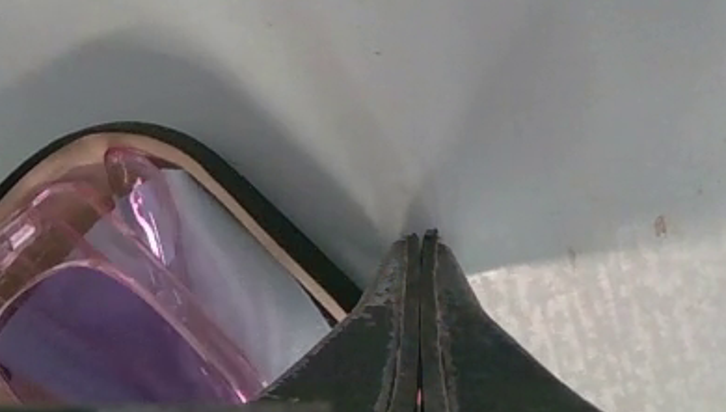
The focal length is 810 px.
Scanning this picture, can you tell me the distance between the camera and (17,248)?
0.466 ft

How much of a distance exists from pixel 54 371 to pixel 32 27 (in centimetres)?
6.2

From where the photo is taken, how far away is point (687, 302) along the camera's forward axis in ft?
0.467

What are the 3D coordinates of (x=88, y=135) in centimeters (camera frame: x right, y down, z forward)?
(-5.2, -1.4, 15.7)

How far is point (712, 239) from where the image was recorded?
0.135m

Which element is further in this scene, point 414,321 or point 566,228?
point 566,228

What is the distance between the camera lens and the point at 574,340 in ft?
0.498

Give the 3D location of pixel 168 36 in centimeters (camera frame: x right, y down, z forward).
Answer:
(-3.4, -3.0, 14.4)

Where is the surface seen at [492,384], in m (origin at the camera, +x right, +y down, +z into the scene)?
(0.014, 0.018, 0.083)

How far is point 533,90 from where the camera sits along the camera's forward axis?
0.132 metres

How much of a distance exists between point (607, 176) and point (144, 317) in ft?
0.280

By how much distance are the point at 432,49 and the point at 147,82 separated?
0.176 ft

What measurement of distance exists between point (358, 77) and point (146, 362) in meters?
0.064

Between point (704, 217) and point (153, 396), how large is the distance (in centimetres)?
10.3

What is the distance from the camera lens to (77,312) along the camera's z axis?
0.145 metres

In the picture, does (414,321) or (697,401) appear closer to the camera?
(414,321)

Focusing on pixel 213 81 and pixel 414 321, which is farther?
pixel 213 81

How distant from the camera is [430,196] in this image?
14.5cm

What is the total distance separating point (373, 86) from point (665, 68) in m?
0.049

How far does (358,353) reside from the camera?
0.094m

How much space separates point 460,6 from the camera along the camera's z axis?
0.128 meters
